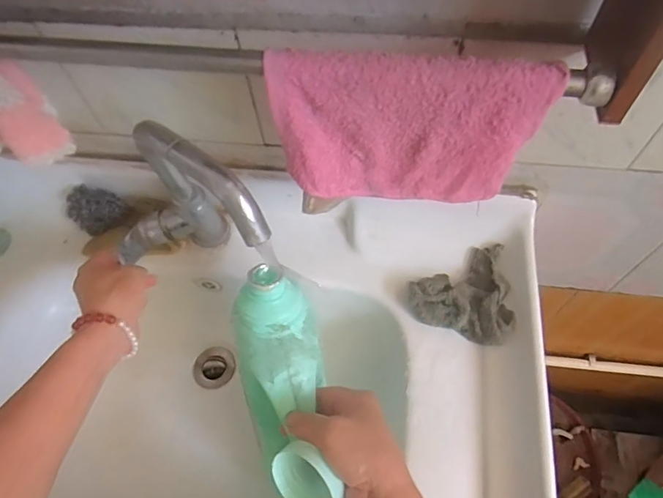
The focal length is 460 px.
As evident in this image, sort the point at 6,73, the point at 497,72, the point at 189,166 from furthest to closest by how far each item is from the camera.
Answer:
1. the point at 6,73
2. the point at 189,166
3. the point at 497,72

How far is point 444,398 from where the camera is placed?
0.500 meters

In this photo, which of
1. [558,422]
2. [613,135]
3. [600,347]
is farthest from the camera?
[558,422]

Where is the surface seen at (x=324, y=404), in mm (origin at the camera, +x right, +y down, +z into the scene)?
(-6, 134, 399)

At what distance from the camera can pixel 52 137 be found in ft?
1.483

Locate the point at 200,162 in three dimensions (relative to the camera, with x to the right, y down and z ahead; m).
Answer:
(-0.104, -0.068, 0.365)

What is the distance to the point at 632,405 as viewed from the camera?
118.3 centimetres

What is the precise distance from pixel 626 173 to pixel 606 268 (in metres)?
0.233

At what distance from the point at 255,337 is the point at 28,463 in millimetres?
177

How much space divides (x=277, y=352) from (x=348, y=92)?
218mm

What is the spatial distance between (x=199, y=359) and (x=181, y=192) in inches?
10.47

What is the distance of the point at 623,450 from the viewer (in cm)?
119.1

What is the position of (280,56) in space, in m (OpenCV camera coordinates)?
(-0.038, -0.144, 0.346)

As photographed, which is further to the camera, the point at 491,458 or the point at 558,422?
the point at 558,422

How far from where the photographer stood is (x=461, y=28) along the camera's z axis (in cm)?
40.1

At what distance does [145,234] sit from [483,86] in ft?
1.355

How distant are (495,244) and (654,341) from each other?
584 mm

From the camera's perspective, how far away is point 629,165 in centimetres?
49.5

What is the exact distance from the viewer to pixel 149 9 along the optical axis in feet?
1.409

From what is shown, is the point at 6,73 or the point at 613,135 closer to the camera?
the point at 6,73

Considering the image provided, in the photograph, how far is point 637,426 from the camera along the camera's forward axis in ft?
3.944

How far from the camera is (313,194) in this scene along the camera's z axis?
419mm
